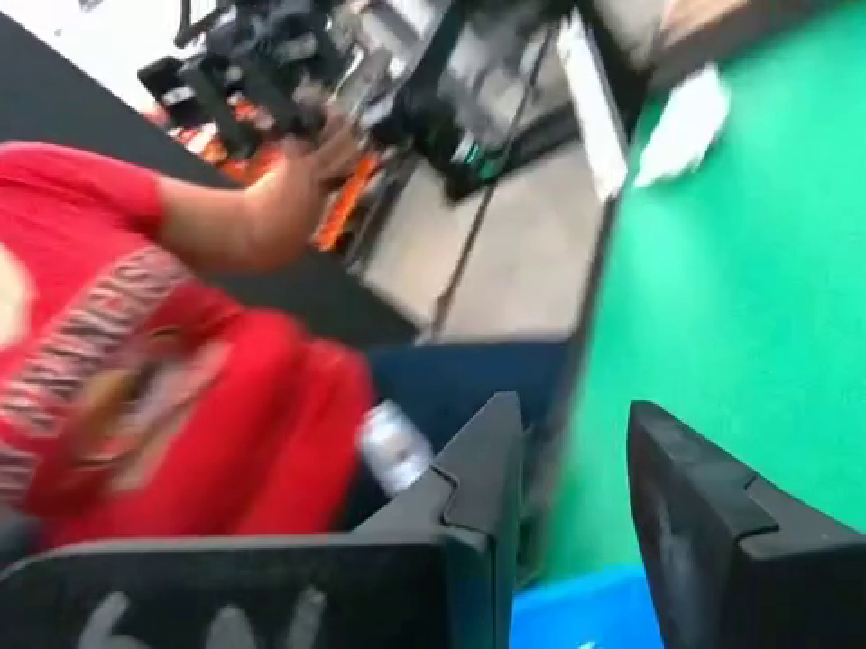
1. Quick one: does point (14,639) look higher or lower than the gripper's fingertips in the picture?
lower
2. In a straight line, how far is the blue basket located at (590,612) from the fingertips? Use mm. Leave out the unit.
185
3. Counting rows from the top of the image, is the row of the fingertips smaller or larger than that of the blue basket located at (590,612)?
smaller
